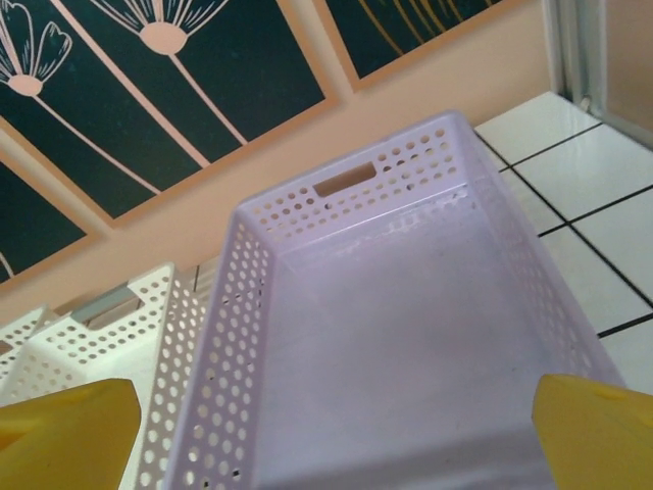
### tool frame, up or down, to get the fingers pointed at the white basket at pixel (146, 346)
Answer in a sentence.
Go down.

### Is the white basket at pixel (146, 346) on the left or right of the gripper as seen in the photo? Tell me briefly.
From what I can see, left.

